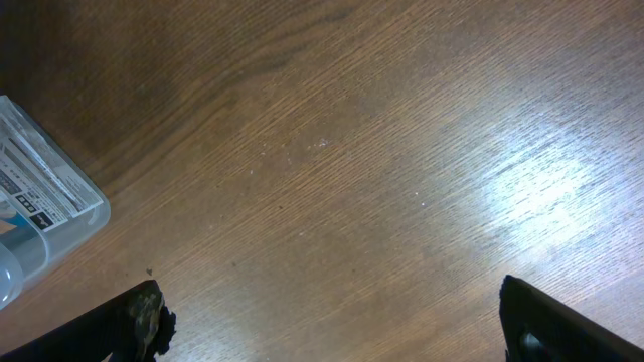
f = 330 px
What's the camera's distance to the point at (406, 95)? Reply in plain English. Depth: 8.9 inches.
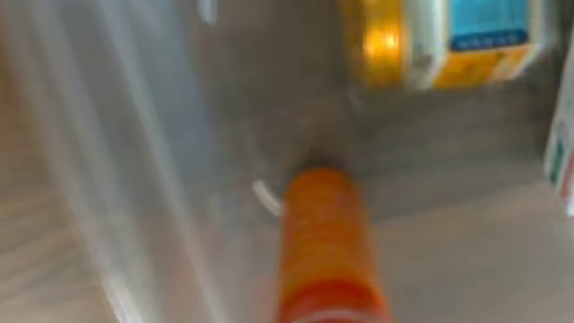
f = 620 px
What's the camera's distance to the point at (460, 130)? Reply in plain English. Depth: 8.2 inches.
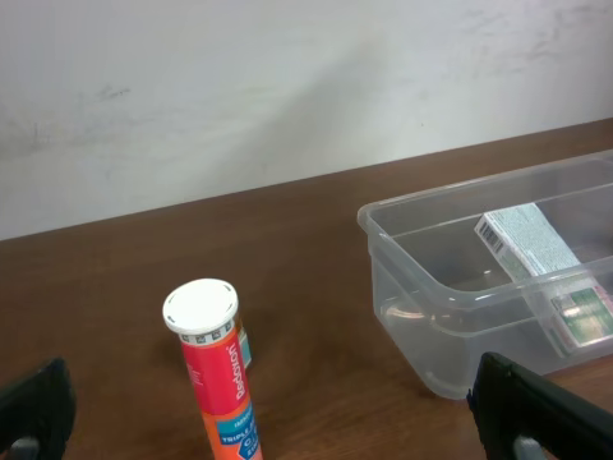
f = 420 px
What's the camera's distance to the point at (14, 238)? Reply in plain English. Depth: 22.0 inches.
